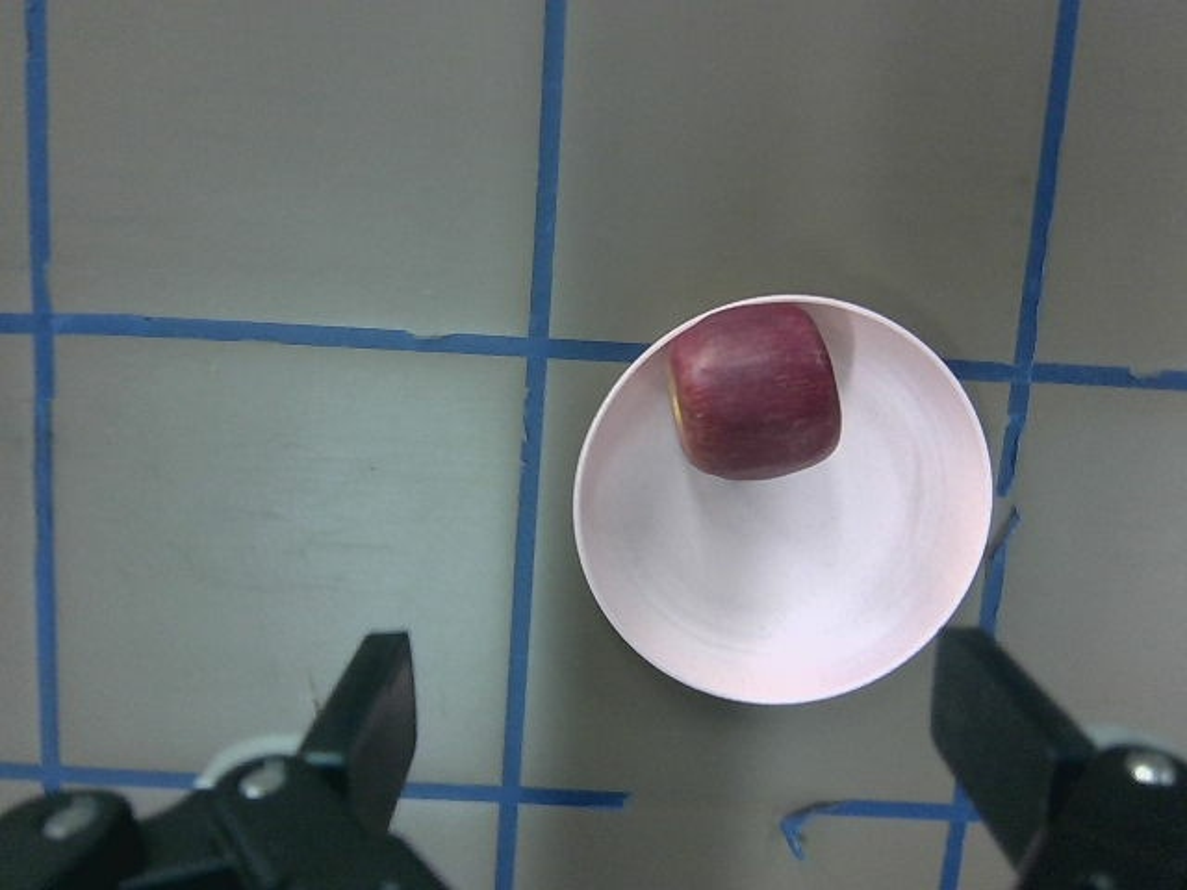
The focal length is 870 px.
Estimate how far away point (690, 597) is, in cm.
43.5
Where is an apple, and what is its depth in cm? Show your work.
Location: (755, 394)
Edges: (735, 306), (773, 477)
Size in pixels = sqrt((773 - 735)^2 + (477 - 306)^2) = 175 px
Real size: about 7.4 cm
Depth = focal length * real size / size in pixels = 870 * 7.4 / 175 = 36.8 cm
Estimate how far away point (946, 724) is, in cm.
14.0
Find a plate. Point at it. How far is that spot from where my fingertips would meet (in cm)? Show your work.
Where the fingertips would meet: at (670, 652), depth: about 15.9 cm
Plate: at (800, 596), depth: about 43.8 cm
Ahead = object depth - fingertip depth = 43.8 - 15.9 = 27.9 cm
Right of the fingertips: about 8.5 cm
Down from the fingertips: about 3.9 cm
Total distance = sqrt(ahead^2 + right^2 + down^2) = sqrt(27.9^2 + 8.5^2 + 3.9^2) = 29.4 cm
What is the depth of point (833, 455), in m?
0.43
